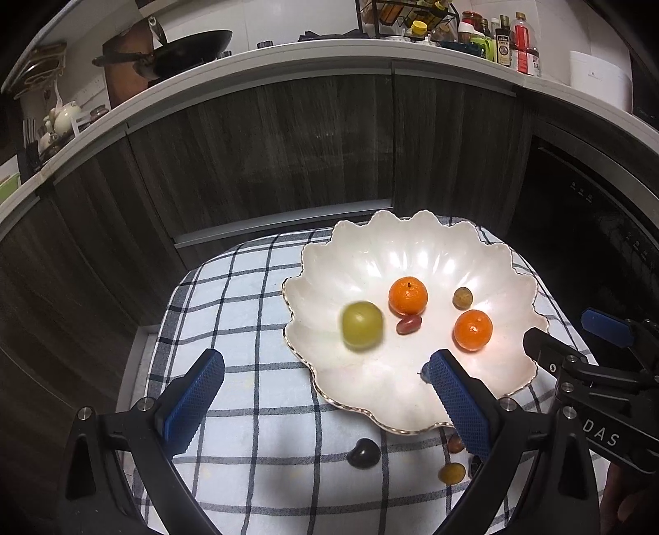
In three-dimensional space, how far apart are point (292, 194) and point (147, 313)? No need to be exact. approx 71 centimetres
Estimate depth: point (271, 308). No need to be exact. Depth: 32 centimetres.
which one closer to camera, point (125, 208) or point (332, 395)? point (332, 395)
